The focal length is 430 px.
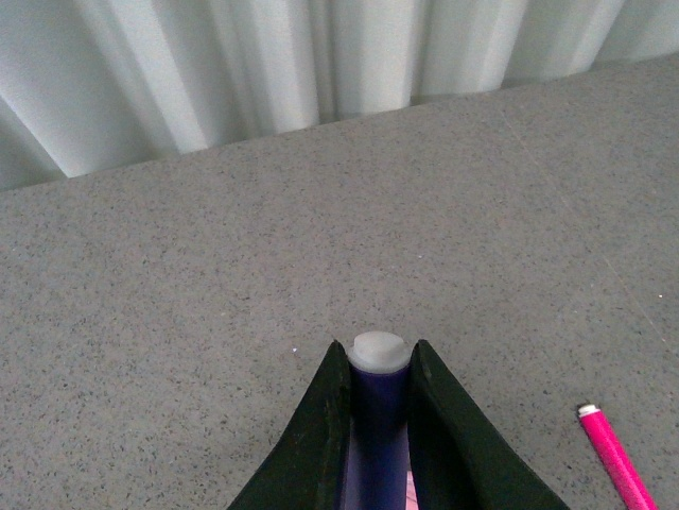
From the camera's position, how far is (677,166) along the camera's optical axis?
0.442 metres

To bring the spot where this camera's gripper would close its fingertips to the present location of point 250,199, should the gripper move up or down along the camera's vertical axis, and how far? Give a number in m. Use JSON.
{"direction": "up", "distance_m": 0.086}

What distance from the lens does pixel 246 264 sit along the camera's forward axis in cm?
39.4

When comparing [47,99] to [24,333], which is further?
[47,99]

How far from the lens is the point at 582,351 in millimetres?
331

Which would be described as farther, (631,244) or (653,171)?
(653,171)

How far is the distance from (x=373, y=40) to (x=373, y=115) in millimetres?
94

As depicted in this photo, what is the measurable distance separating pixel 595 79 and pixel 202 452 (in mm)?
609

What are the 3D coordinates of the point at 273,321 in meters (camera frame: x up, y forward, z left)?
(-0.051, 0.359, 0.056)

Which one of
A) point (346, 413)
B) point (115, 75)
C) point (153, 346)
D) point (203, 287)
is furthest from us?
point (115, 75)

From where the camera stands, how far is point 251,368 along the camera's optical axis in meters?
0.336

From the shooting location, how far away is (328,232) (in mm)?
412

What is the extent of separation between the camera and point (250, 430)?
30.8cm

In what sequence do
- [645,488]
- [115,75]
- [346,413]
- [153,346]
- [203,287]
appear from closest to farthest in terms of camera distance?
[346,413], [645,488], [153,346], [203,287], [115,75]

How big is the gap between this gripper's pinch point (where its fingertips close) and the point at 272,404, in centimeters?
24.1

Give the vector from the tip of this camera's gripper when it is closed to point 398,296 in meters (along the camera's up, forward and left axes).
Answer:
(-0.009, 0.267, -0.043)

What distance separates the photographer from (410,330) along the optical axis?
34.9 centimetres

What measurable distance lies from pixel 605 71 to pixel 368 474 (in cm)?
63.2

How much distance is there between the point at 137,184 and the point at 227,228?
12.9 cm

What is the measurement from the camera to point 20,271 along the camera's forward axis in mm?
398

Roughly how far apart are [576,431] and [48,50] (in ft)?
1.744

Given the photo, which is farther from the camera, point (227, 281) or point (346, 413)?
point (227, 281)

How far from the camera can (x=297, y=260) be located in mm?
394

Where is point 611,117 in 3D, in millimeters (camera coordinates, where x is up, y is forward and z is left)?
(168, 490, -318)

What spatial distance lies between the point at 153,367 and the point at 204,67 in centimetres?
28.8

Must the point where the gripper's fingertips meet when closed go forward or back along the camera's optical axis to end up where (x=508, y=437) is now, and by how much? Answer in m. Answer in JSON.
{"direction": "forward", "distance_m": 0.194}

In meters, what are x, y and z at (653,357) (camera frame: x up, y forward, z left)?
(-0.074, 0.325, -0.243)
